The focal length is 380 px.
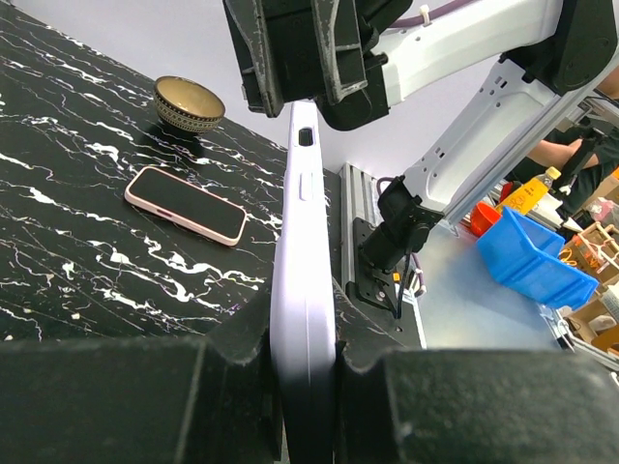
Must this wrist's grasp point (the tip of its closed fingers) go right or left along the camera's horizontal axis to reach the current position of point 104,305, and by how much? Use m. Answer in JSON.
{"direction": "left", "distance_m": 0.193}

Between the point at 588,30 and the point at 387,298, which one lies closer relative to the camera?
the point at 588,30

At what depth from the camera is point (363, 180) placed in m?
0.852

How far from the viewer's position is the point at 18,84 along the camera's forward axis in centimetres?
50.8

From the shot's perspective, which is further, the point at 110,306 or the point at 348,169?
the point at 348,169

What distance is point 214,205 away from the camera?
513 millimetres

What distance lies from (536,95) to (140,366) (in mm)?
498

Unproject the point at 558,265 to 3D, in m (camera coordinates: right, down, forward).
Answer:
(0.509, 0.061, 0.768)

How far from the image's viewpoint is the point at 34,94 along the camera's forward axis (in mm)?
509

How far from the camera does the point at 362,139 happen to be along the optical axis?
0.840 metres

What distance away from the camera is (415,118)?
80.8cm

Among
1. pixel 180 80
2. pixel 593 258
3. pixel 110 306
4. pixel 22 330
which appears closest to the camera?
pixel 22 330

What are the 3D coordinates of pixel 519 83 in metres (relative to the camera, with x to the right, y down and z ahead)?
(0.232, -0.169, 0.414)

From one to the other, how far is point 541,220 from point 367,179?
2.880 feet

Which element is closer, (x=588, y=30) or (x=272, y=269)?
(x=588, y=30)

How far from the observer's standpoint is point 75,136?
491 mm

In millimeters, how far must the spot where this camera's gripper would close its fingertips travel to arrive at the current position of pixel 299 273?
67

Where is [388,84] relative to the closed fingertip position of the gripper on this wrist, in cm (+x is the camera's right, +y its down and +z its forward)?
(7.5, -16.2, 20.5)

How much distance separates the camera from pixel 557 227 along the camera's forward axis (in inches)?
54.15

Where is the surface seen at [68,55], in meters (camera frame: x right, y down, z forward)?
(-0.401, -0.298, 0.616)

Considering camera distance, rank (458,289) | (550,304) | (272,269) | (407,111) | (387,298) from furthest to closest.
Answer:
(550,304)
(407,111)
(458,289)
(387,298)
(272,269)

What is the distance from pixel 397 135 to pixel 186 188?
50.9 centimetres

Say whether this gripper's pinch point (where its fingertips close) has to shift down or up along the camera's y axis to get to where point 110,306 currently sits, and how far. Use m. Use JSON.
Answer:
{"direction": "down", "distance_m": 0.049}

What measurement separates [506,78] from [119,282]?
0.477 meters

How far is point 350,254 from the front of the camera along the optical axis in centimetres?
60.3

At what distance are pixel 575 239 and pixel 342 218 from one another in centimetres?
341.1

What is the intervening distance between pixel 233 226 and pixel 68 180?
0.200 metres
